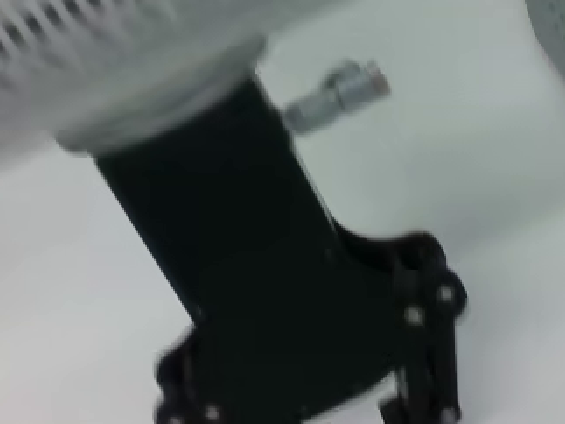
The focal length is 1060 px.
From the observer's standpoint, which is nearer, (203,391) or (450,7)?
(203,391)

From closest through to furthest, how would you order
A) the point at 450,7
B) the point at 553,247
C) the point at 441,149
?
the point at 553,247
the point at 441,149
the point at 450,7

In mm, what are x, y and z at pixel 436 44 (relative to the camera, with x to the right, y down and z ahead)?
(71, -78, 487)

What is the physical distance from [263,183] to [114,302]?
0.234m

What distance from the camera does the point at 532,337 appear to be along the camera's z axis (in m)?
0.355

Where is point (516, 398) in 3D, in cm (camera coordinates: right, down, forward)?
(7.5, 6.0, 34.1)

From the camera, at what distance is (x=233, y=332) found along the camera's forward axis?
24.2 centimetres

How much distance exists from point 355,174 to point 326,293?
20.6cm

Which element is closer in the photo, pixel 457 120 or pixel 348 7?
pixel 457 120

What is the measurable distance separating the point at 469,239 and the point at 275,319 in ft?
0.557

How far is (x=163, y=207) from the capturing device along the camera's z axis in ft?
0.725

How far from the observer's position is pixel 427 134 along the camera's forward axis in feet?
1.462

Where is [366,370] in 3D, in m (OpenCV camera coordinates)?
(0.020, 0.038, 0.254)

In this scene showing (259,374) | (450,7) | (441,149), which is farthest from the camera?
(450,7)

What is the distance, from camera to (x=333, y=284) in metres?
0.241

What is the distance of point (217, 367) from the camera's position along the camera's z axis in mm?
247

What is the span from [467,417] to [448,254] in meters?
0.071

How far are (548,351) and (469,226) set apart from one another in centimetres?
6.7

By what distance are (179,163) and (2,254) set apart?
298mm

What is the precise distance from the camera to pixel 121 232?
47.3 centimetres

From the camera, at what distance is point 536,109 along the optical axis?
43.2 cm

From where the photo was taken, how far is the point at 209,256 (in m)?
0.230
